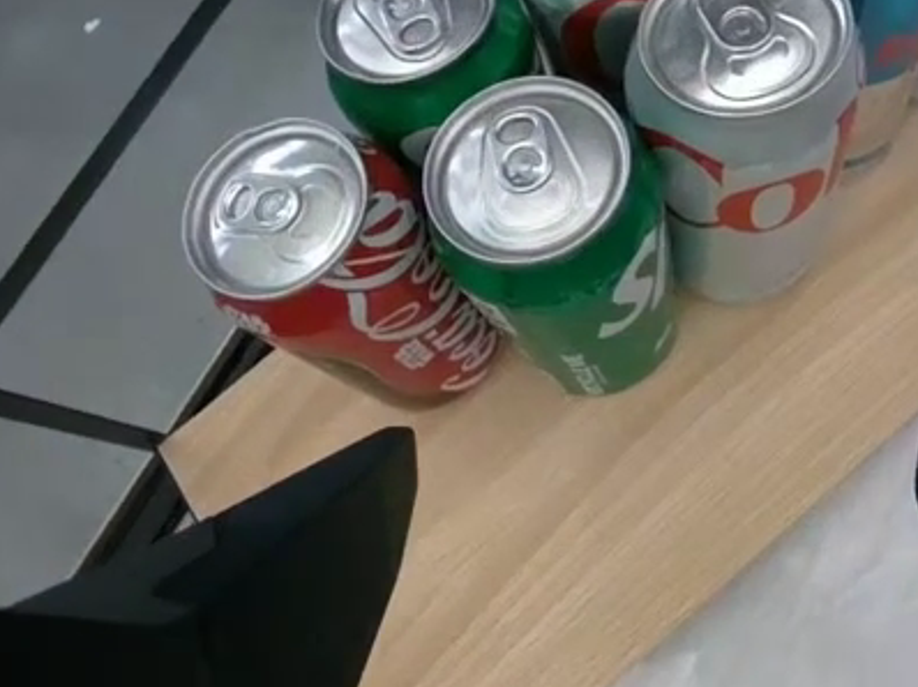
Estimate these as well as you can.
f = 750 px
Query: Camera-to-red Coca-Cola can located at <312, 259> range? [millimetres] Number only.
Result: 192
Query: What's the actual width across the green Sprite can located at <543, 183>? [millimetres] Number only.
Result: 59
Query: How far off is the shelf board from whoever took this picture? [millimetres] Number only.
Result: 276
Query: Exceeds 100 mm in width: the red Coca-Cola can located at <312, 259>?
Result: no
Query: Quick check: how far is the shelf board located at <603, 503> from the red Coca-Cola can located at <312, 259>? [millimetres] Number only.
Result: 141
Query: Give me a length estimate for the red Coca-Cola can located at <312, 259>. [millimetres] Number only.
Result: 107
